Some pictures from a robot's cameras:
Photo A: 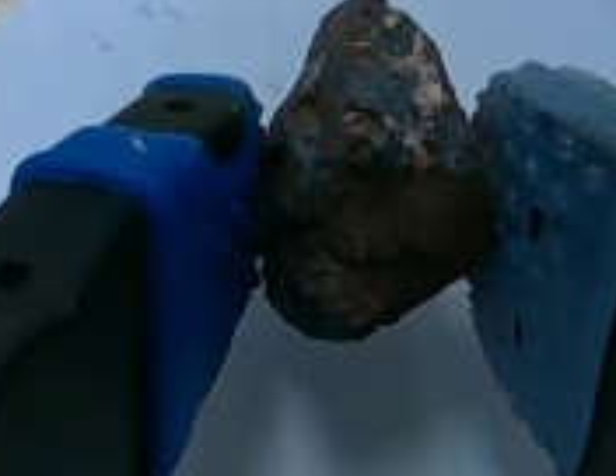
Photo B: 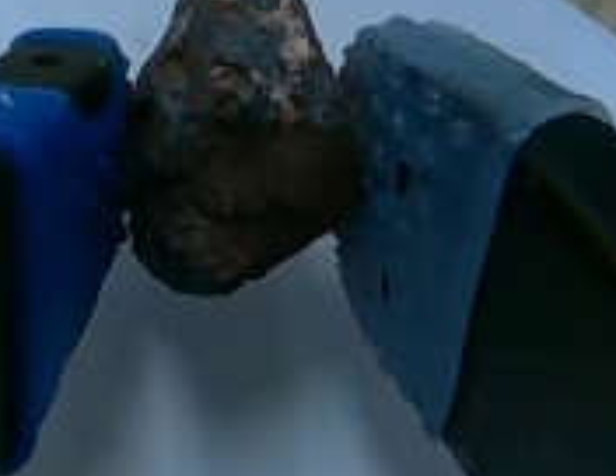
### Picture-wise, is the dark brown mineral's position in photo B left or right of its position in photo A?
Left.

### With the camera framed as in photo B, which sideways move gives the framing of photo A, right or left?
Left.

